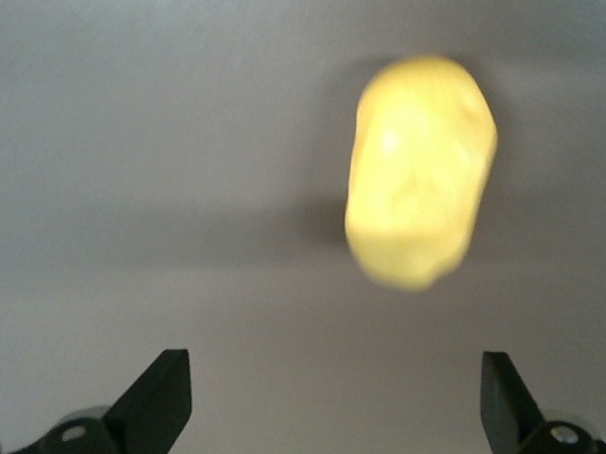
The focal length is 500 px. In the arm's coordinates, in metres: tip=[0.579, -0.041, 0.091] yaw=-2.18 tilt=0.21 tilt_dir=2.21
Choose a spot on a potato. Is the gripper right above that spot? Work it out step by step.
Potato: pixel (424, 147)
Spot straight below the gripper: (358, 268)
Gap right in the image ≈ 0.030 m
Gap up in the image ≈ 0.071 m
Image right, in the arm's axes = (cos(yaw), sin(yaw)) = (cos(-2.18), sin(-2.18)) = (-0.572, -0.820)
Image up, in the arm's axes = (-sin(yaw), cos(yaw)) = (0.820, -0.572)
Move = gap right × image right + gap up × image up = 0.030 × (-0.572, -0.820) + 0.071 × (0.820, -0.572) = (0.041, -0.065) m
Goal = tip + move = (0.579, -0.041) + (0.041, -0.065) = (0.620, -0.106) m
Length of the move = √(0.041² + (-0.065)²) = 0.077 m
Lined up (within 0.02 m)? 0.077 ≥ 0.02, so no
